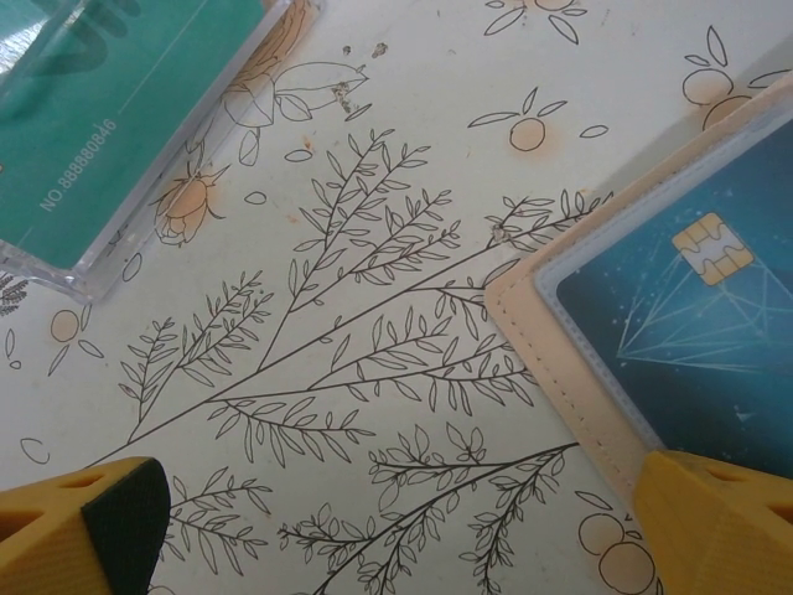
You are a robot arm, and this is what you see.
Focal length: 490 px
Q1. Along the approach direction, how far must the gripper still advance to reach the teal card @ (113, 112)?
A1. 2.1 in

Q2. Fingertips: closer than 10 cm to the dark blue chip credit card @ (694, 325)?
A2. yes

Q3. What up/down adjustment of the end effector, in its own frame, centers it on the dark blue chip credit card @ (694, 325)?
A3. 1.1 in up

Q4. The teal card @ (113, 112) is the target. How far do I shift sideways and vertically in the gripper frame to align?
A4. 2.7 in left, 2.4 in up

